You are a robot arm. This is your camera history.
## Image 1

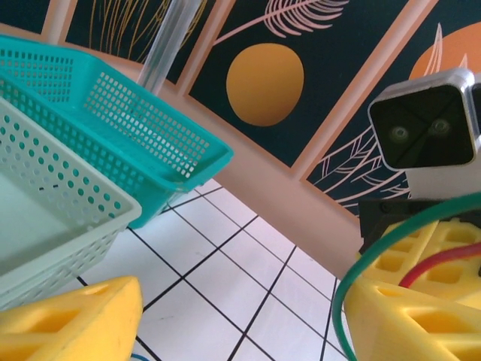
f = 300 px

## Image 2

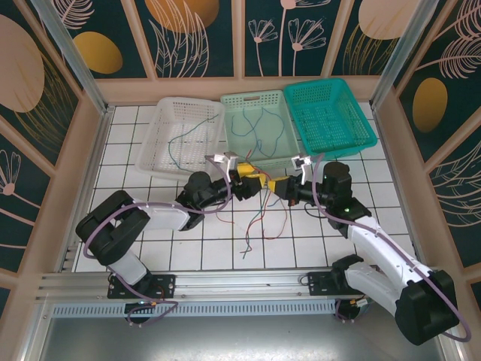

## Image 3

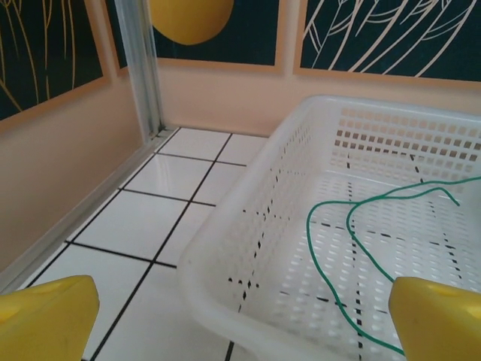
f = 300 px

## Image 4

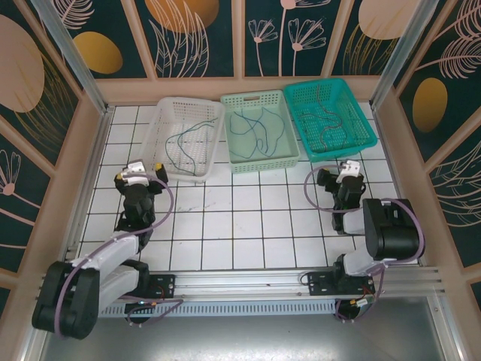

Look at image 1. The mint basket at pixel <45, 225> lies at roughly 12.6 in from the camera.
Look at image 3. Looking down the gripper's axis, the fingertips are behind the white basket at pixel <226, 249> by 3.6 in.
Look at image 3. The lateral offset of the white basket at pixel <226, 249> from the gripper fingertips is 0.4 in to the left.
